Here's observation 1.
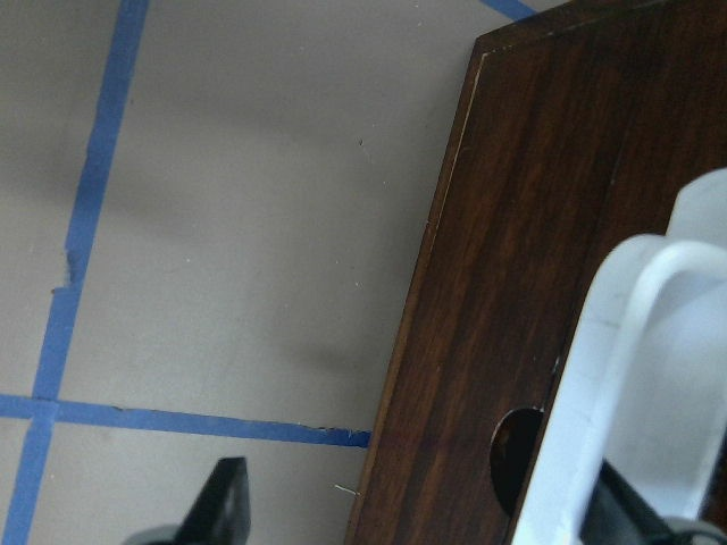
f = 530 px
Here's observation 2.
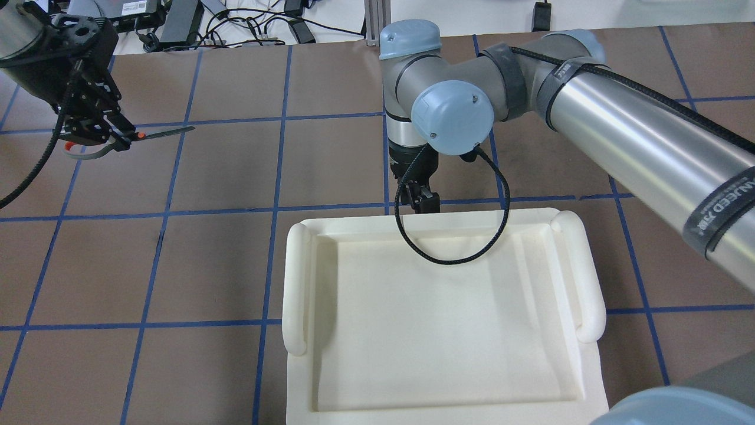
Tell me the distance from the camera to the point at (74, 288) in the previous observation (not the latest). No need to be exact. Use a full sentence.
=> In camera coordinates, the point at (74, 288) in the previous observation (not the latest) has a depth of 22cm.
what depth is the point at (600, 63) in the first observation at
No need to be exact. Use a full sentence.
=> Relative to the camera, the point at (600, 63) in the first observation sits at a depth of 19cm.
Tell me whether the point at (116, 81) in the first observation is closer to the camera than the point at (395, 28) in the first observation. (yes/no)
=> Yes
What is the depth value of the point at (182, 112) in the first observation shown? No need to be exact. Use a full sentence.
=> From the lens, the point at (182, 112) in the first observation shown is about 22cm away.
